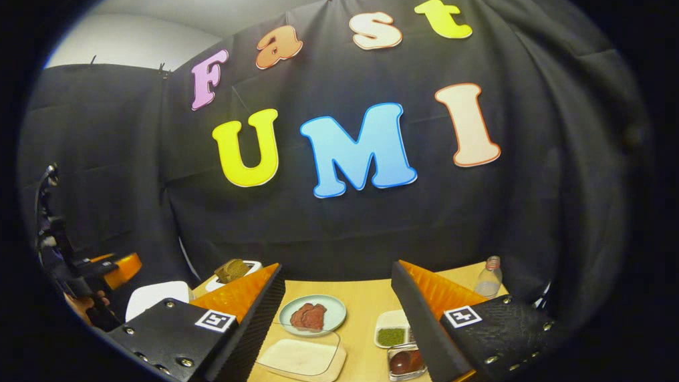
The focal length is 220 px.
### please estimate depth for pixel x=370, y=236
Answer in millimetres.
703 mm.

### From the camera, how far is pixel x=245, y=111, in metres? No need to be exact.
0.72 m.

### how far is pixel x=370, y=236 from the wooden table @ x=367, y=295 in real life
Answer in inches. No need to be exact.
9 in.

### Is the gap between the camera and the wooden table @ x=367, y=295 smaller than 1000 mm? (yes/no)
Yes.

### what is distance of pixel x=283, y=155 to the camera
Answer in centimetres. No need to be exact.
72 cm.

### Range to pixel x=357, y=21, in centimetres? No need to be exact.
59 cm.

